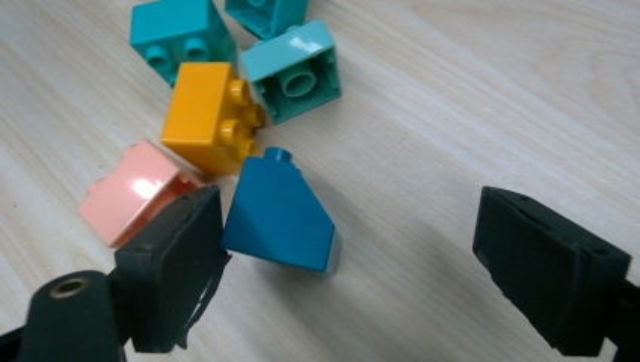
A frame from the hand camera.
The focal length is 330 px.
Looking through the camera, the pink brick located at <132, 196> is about 102 mm away.
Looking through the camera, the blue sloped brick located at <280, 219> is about 87 mm away.
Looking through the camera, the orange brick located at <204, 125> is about 108 mm away.
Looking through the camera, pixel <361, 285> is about 114 mm away.
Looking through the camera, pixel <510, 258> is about 77 mm away.
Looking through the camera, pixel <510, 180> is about 119 mm away.
